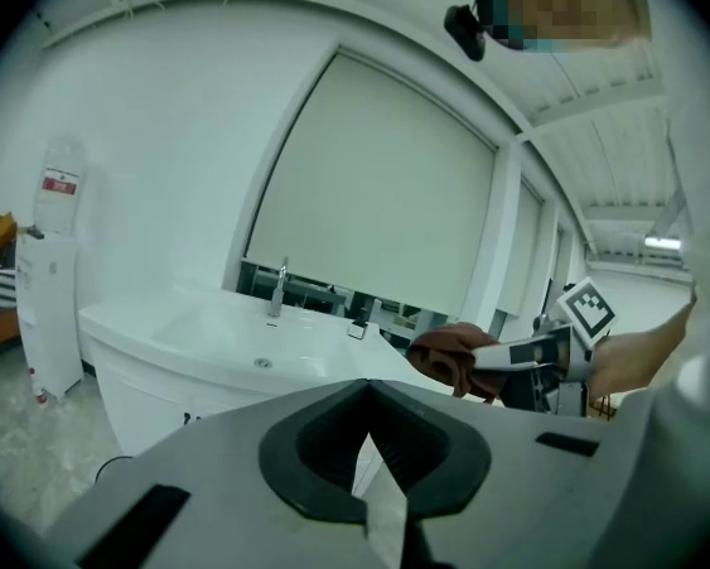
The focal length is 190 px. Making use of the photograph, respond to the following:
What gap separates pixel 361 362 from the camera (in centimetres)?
61.9

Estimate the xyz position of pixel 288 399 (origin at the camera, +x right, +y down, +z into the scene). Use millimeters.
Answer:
(-33, 55, 81)

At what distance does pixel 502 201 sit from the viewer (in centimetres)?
126.5

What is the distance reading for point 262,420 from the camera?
61 millimetres

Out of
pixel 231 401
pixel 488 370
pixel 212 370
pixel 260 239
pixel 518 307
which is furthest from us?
pixel 518 307

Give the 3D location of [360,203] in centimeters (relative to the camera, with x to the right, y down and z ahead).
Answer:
(2.7, -46.9, 105.8)

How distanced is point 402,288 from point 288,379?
958 mm

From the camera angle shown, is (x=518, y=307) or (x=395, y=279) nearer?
(x=395, y=279)

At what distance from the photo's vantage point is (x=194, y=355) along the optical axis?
340 millimetres

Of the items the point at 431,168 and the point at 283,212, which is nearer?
the point at 283,212

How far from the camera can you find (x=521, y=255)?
1.611m

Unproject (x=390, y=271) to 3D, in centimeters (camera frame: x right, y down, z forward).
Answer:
(21.9, -7.9, 116.9)

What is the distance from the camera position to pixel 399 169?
1.094m

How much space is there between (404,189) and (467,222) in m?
0.599

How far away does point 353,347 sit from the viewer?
0.741 meters

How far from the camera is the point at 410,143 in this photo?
1087mm

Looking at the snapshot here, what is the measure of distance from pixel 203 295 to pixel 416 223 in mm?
1227

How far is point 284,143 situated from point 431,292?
4.342 feet

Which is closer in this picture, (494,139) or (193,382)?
(193,382)

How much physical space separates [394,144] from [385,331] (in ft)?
5.070

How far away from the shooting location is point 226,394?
15.39 inches

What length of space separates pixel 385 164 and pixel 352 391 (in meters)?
1.274

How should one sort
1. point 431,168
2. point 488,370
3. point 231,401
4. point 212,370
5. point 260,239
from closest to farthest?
point 488,370, point 212,370, point 231,401, point 260,239, point 431,168
